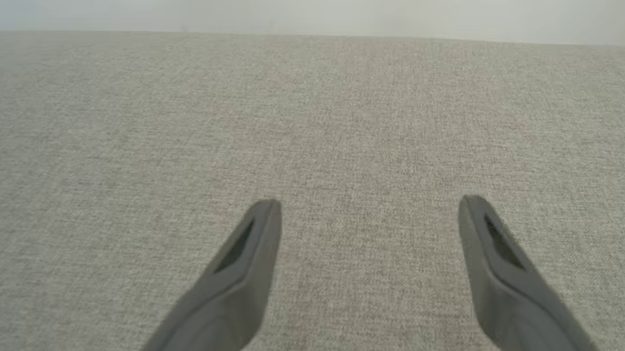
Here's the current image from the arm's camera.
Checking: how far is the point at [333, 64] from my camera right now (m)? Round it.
0.30 meters.
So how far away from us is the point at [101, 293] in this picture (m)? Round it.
0.17 meters.
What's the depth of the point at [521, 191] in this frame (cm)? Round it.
19 centimeters.
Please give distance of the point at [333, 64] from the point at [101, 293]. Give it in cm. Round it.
19 centimeters.
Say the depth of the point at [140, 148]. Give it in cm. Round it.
23 centimeters.
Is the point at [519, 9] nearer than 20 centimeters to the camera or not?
No.
